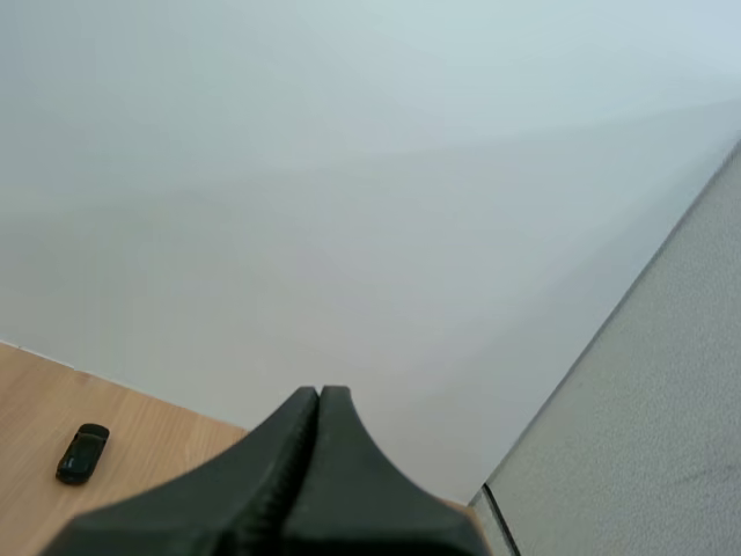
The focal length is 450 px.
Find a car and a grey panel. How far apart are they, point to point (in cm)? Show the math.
Car: at (81, 453), depth ≈ 39.3 cm
Grey panel: at (648, 440), depth ≈ 45.9 cm
Offset across the image ≈ 54.3 cm
Depth offset = 45.9 - 39.3 = 6.6 cm
Total distance = √(offset across the image² + depth offset²) = √(54.3² + 6.6²) = 54.7 cm
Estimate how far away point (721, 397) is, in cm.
41.4
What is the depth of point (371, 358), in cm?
54.1
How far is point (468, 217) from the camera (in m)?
0.491
